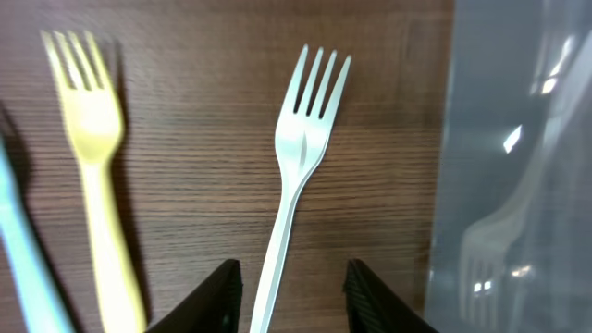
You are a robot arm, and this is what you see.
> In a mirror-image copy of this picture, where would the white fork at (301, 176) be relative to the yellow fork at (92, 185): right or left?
Left
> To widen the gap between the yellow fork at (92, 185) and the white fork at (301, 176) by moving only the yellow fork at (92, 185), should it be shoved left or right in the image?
Left
